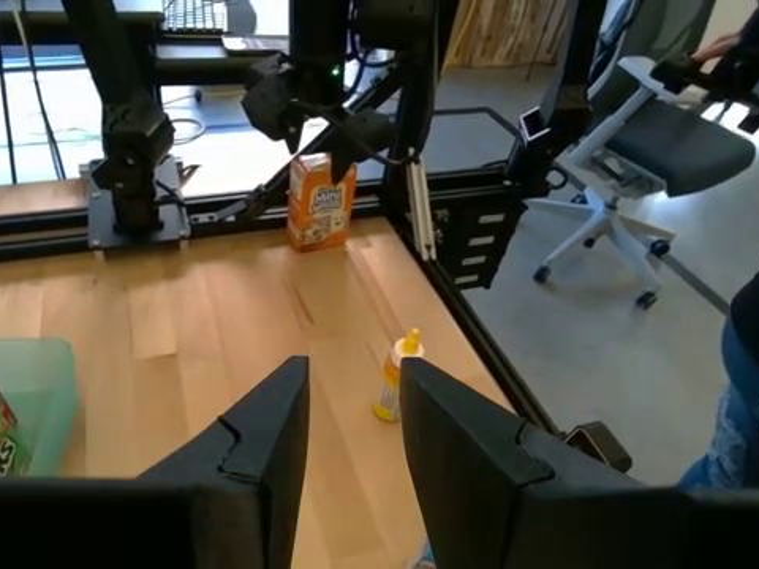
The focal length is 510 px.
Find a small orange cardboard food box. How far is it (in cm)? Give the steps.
Pixel: (320, 198)
Endpoints: (290, 200), (352, 204)
Size in pixels = √((352 − 290)² + (204 − 200)²) = 62 px
Actual size ≈ 8.2 cm
Distance from the camera = focal length × actual size ÷ size in pixels = 510 × 8.2 ÷ 62 = 67.5 cm
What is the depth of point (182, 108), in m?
2.529
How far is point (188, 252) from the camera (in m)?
0.675
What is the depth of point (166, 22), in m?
1.014
